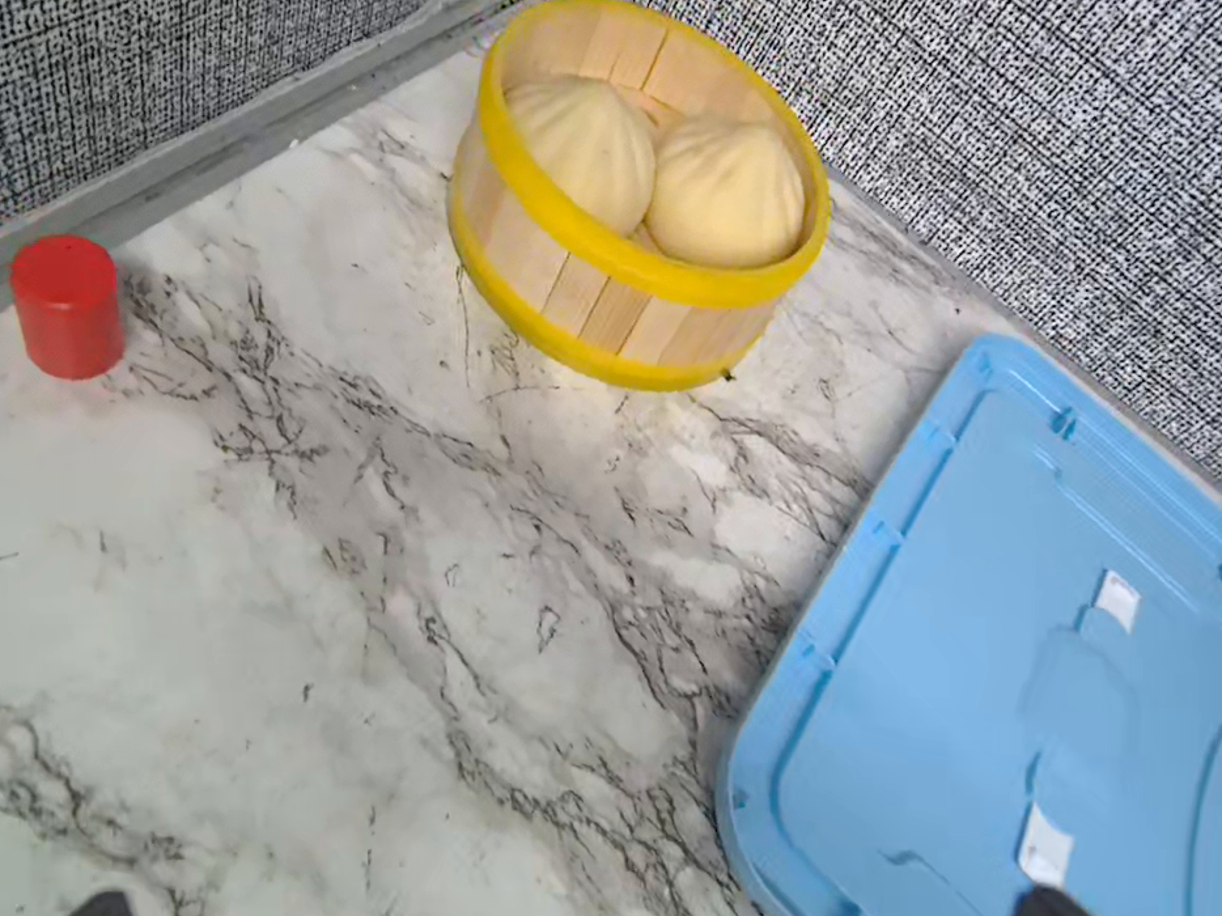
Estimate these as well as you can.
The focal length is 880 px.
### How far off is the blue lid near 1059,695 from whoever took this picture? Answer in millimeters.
It's roughly 374 millimeters from the lens.

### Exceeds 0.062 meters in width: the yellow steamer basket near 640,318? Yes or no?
yes

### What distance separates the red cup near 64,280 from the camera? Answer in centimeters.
Somewhere near 27.2 centimeters.

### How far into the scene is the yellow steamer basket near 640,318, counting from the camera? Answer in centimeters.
Its depth is about 35.1 centimeters.

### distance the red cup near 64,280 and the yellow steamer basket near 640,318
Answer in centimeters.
Around 20.2 centimeters.

